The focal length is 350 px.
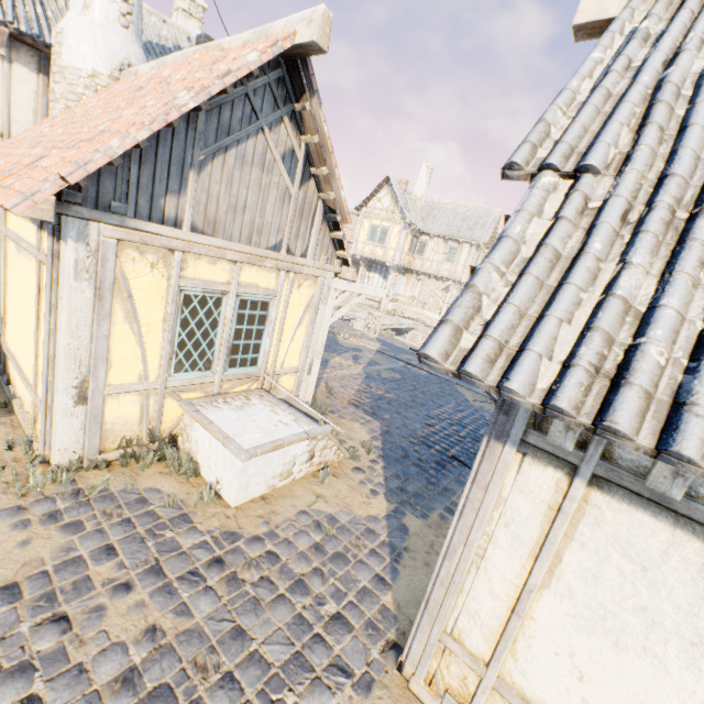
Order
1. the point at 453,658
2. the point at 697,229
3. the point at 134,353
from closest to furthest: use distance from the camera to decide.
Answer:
the point at 697,229 → the point at 453,658 → the point at 134,353

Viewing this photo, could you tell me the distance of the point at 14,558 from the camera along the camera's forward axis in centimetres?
319

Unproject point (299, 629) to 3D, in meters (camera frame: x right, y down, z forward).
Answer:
(-0.48, 2.53, 3.20)

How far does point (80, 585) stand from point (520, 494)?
377 centimetres

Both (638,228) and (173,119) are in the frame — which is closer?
(638,228)

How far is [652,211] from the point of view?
1.59m

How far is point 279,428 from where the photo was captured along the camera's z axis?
16.8ft

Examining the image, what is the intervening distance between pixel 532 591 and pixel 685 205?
7.89 feet

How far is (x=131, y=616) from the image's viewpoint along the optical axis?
2967 millimetres

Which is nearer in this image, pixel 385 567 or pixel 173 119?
pixel 173 119

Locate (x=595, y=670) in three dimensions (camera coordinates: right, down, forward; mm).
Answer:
(1510, 1974, 2182)

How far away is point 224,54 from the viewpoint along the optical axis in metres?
4.73

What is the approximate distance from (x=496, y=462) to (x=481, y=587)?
969 millimetres

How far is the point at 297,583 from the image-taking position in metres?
3.64

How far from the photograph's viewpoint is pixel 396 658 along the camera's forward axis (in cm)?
317

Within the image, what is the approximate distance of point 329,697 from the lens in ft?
9.07

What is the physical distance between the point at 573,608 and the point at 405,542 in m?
2.59

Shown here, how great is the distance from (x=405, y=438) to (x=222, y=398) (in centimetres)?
392

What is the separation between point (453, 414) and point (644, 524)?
25.8 ft

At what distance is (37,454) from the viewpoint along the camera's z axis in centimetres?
440

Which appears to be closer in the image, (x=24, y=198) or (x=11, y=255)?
(x=24, y=198)

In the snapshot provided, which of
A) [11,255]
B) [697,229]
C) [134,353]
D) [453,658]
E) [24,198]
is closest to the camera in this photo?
[697,229]

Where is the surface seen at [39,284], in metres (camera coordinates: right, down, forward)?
(-3.66, -0.79, 4.12)
